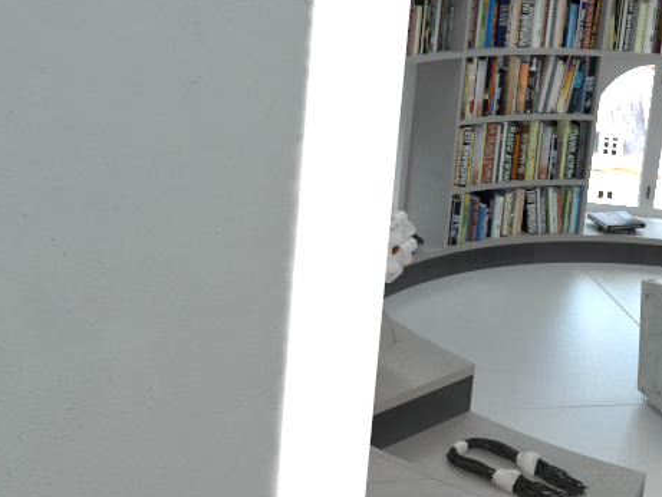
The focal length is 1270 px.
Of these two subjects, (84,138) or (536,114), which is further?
(536,114)

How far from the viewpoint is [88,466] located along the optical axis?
89.2 inches

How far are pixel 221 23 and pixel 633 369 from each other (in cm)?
449

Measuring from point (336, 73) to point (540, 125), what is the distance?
5251 mm

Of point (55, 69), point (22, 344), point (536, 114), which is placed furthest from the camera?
point (536, 114)

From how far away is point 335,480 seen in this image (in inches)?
92.9

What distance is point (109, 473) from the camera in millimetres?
2278

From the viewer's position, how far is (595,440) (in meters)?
5.42

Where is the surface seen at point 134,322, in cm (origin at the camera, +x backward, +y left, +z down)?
(-219, 32, 12)

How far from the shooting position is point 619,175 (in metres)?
33.6

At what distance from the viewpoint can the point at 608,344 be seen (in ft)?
21.0

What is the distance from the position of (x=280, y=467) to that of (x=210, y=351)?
261 millimetres

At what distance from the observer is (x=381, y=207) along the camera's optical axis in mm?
2196

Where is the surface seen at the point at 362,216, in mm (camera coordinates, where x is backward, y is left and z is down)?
(-2196, -54, -55)

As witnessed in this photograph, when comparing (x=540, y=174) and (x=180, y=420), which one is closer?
(x=180, y=420)

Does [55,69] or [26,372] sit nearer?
[55,69]

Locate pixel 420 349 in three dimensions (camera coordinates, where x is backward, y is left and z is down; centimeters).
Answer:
(-448, -31, 35)

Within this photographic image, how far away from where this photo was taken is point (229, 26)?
80.6 inches

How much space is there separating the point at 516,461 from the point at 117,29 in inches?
97.8

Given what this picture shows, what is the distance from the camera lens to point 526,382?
5.92 m

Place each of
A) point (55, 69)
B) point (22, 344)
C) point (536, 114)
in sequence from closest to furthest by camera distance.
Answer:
point (55, 69)
point (22, 344)
point (536, 114)

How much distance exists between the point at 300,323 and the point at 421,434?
211cm

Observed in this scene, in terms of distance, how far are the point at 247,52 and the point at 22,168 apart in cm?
39
